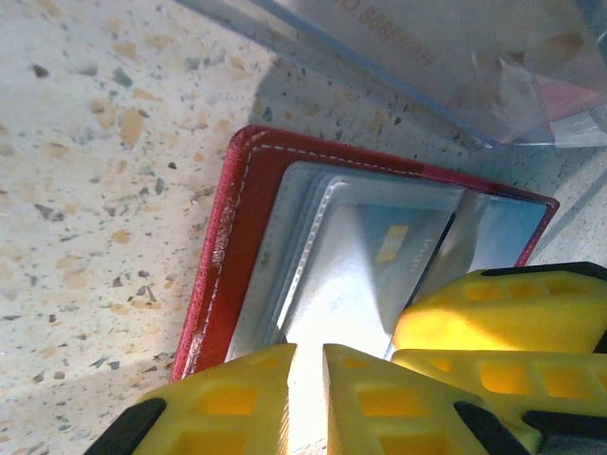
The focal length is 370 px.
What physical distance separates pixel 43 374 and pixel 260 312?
0.043 meters

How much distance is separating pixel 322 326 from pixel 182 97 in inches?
2.52

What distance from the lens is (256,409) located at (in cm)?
6.0

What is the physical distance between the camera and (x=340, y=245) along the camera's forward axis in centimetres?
8.4

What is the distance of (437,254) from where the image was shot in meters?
0.115

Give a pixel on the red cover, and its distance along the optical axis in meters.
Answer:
[223, 275], 0.074 meters

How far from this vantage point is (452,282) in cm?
12.8

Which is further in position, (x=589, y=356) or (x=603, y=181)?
(x=603, y=181)

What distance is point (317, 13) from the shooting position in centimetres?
6.6

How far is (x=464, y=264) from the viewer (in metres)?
0.131

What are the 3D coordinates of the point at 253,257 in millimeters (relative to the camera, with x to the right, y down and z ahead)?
(-10, 6, 75)

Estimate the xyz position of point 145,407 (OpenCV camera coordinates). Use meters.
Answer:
(-0.026, 0.030, 0.061)

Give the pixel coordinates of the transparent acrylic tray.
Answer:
(455, 57)

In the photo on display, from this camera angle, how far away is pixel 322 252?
81 mm

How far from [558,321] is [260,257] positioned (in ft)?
0.298

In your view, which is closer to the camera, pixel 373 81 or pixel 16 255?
pixel 16 255

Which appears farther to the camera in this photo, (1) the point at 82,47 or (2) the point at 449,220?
(2) the point at 449,220

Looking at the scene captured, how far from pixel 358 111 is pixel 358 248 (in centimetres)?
3.2

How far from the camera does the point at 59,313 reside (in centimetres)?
6.6
